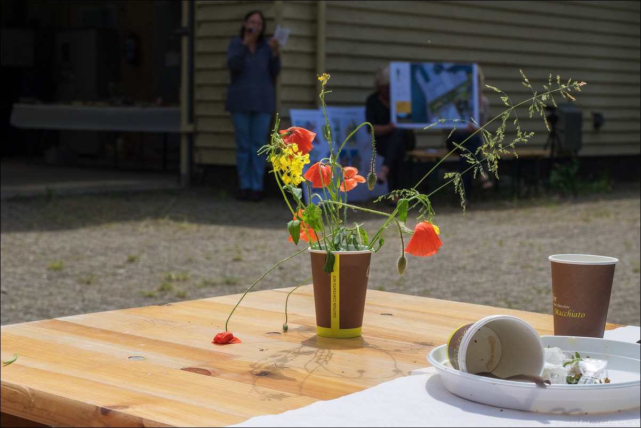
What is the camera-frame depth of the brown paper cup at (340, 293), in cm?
209.8
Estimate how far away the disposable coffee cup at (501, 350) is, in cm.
187.0
